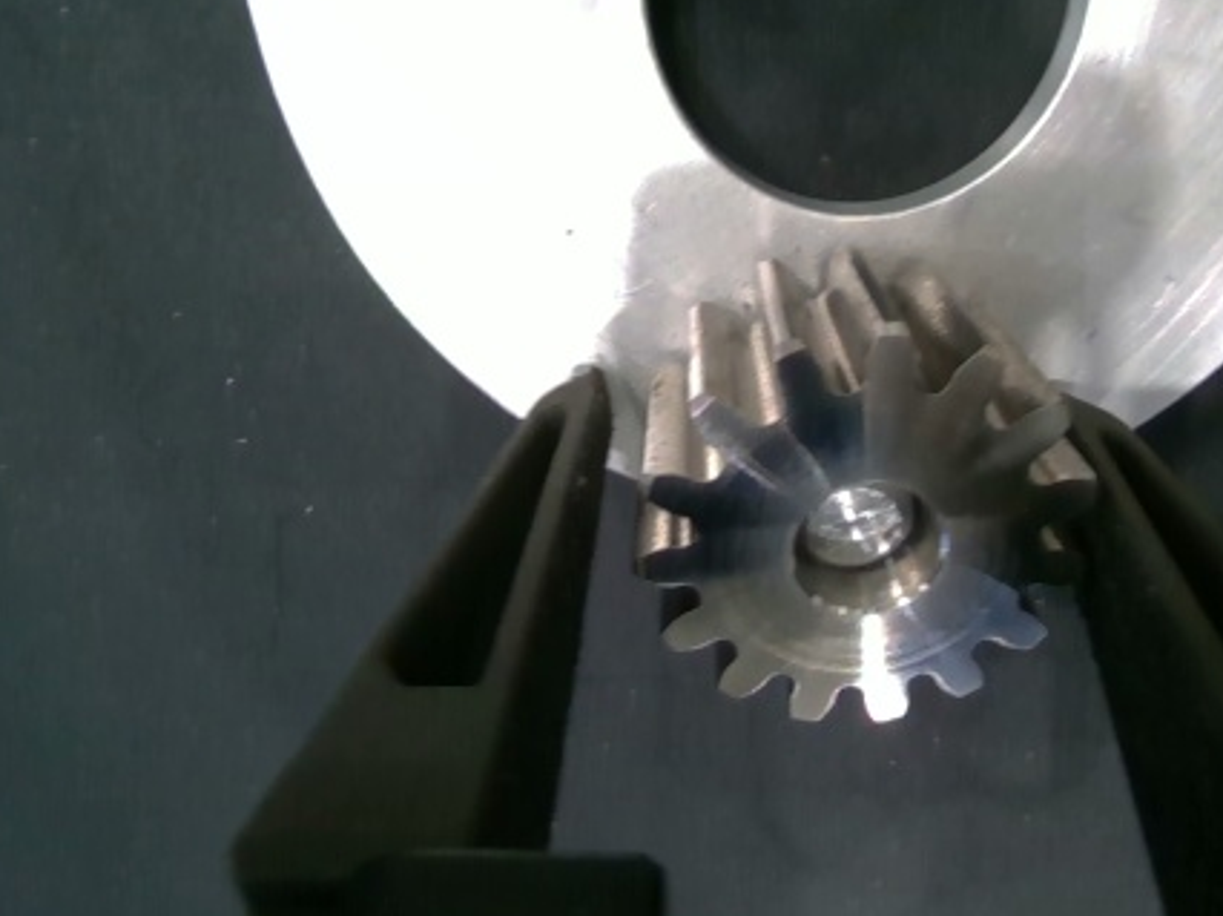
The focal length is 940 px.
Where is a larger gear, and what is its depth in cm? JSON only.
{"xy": [868, 478], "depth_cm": 10.2}
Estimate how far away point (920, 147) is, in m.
0.120
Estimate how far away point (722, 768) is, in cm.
17.0
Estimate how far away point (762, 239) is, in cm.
11.9
